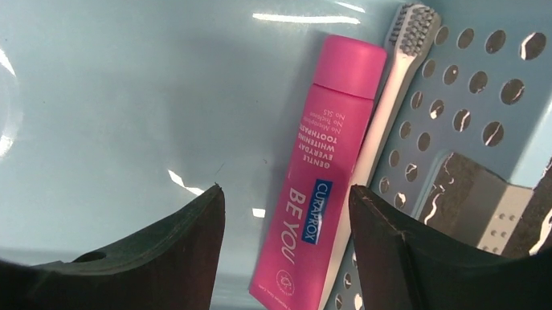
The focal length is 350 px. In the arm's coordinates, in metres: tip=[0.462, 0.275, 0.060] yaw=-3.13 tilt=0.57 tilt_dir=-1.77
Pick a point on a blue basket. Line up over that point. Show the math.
Blue basket: at (134, 57)
Going straight down, the gripper lands at: (283, 175)
Offset right in the picture ≈ -0.062 m
Offset up in the picture ≈ 0.054 m
Picture right, in the arm's axes = (cos(yaw), sin(yaw)) = (cos(-3.13), sin(-3.13)) = (-1.000, -0.012)
Picture up, in the arm's axes = (-sin(yaw), cos(yaw)) = (0.012, -1.000)
Move = offset right × picture right + offset up × picture up = -0.062 × (-1.000, -0.012) + 0.054 × (0.012, -1.000) = (0.063, -0.053) m
New position = tip + move = (0.462, 0.275) + (0.063, -0.053) = (0.525, 0.222) m
Length of the move = √(0.063² + (-0.053)²) = 0.082 m
Already lined up (within 0.02 m)? 0.082 ≥ 0.02, so no
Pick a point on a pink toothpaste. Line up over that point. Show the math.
Pink toothpaste: at (290, 274)
Going straight down, the gripper lands at: (283, 175)
Offset right in the picture ≈ 0.003 m
Offset up in the picture ≈ -0.052 m
Picture right, in the arm's axes = (cos(yaw), sin(yaw)) = (cos(-3.13), sin(-3.13)) = (-1.000, -0.012)
Picture up, in the arm's axes = (-sin(yaw), cos(yaw)) = (0.012, -1.000)
Move = offset right × picture right + offset up × picture up = 0.003 × (-1.000, -0.012) + (-0.052) × (0.012, -1.000) = (-0.004, 0.052) m
New position = tip + move = (0.462, 0.275) + (-0.004, 0.052) = (0.458, 0.327) m
Length of the move = √((-0.004)² + 0.052²) = 0.052 m
Already lined up (within 0.02 m)? 0.052 ≥ 0.02, so no
